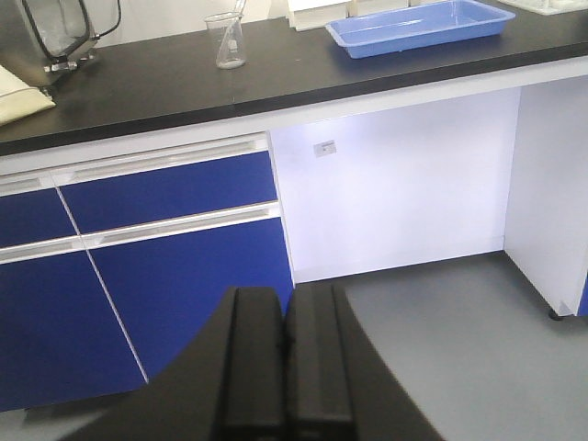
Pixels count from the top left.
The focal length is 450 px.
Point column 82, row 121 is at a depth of 78.6 cm.
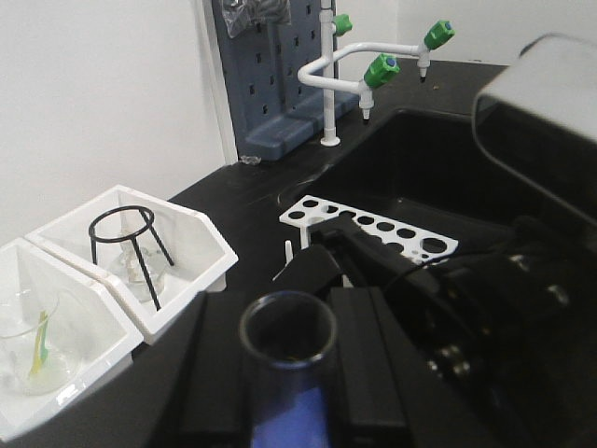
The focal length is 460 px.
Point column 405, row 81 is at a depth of 133.7 cm.
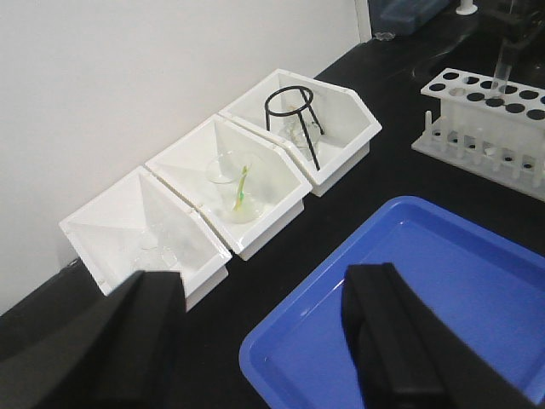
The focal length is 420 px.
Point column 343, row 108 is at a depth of 71.2 cm.
